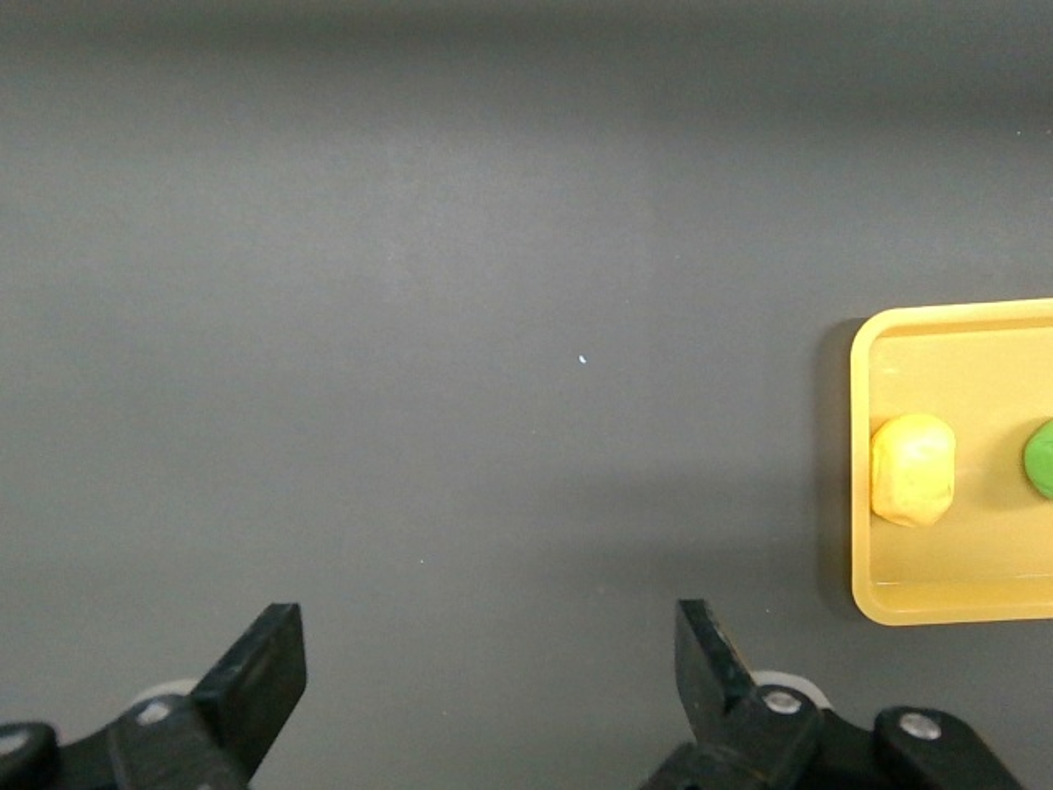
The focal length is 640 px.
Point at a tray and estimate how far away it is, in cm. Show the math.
Position in the image: (971, 366)
Edges: (951, 306), (951, 621)
Apparent size = 621 - 306 = 315 px
Real size: about 26.5 cm
Depth = focal length * real size / apparent size = 640 * 26.5 / 315 = 53.8 cm
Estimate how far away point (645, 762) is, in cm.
58.0
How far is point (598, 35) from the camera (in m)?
0.51
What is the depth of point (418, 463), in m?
0.55
